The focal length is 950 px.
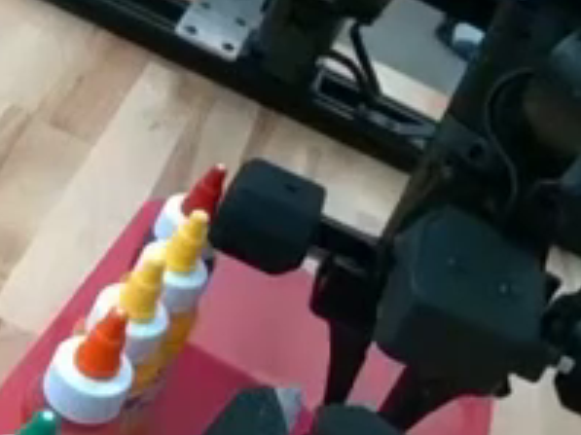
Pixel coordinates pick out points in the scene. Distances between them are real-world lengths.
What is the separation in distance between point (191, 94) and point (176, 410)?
0.305 metres

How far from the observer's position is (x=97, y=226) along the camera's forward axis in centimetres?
51.9

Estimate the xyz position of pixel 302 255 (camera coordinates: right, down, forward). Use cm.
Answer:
(0.4, 1.5, 37.1)

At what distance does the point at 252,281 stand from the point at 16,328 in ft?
0.500

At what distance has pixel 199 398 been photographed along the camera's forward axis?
1.481 ft

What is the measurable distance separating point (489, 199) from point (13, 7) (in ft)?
1.445

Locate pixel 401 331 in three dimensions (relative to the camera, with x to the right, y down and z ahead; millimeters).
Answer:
(37, 39, 324)

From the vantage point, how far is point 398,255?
0.346 m

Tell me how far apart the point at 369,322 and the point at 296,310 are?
156 millimetres

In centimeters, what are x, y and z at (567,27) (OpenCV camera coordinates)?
(9.1, -6.3, 32.5)

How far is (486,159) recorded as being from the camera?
0.349 metres

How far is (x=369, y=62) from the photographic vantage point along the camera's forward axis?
2.409 ft

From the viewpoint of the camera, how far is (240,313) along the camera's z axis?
20.21 inches

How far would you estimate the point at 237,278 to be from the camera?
1.759ft

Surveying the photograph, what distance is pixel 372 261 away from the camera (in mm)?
383

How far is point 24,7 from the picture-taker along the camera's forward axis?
0.678 m
